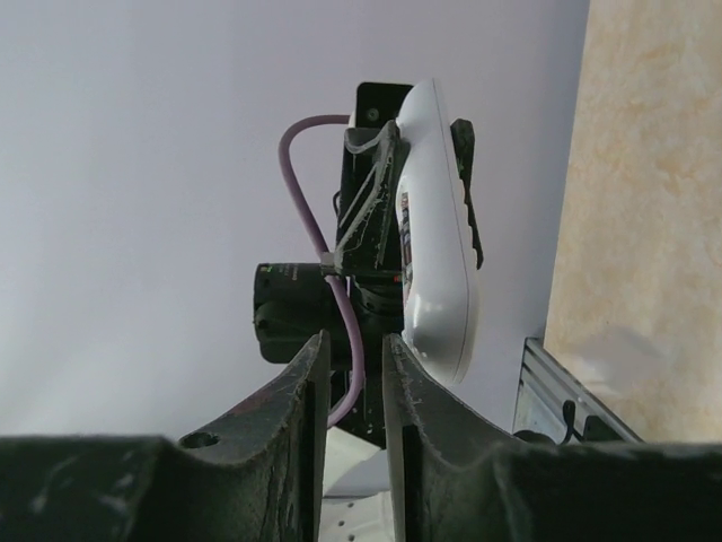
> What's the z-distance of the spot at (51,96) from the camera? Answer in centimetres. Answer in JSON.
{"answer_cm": 64.4}
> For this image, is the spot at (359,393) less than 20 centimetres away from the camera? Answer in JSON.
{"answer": false}
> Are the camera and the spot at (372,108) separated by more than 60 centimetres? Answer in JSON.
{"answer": false}
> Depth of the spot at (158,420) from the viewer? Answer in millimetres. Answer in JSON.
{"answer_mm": 762}
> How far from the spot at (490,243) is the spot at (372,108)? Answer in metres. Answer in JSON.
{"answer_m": 0.445}
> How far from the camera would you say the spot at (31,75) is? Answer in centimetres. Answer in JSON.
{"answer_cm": 63.6}
